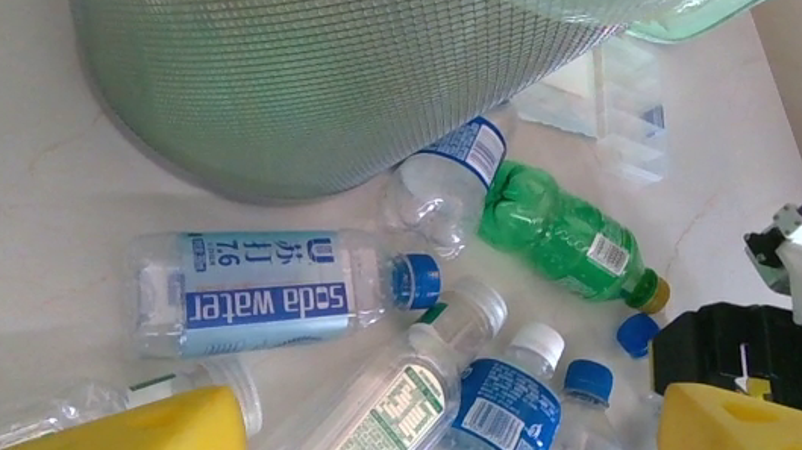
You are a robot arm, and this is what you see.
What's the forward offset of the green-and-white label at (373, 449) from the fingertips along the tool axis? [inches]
Around 5.1 in to go.
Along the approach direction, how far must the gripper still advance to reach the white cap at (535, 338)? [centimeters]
Roughly 22.2 cm.
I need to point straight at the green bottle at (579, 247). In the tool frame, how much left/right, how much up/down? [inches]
The sideways and vertical offset from the gripper's axis to the green bottle at (579, 247) is 3.4 in to the right and 5.0 in down.
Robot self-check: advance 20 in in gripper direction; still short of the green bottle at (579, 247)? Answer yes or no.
no
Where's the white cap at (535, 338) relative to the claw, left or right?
Right, that's it.
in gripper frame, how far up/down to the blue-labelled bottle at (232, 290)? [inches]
In the end effector's frame, the vertical correction needed to align with the blue-labelled bottle at (232, 290) is 3.3 in down.
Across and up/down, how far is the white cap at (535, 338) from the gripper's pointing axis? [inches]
Aligning the claw with the white cap at (535, 338) in the gripper's own frame takes 2.2 in to the right and 6.5 in down.
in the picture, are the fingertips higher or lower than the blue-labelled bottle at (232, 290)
The fingertips are lower in the picture.
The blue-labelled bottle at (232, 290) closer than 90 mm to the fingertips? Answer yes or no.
no
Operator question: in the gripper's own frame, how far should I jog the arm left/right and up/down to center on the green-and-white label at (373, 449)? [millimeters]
To line the gripper up with the green-and-white label at (373, 449) in its own frame, it should move 34 mm to the left and 155 mm down.
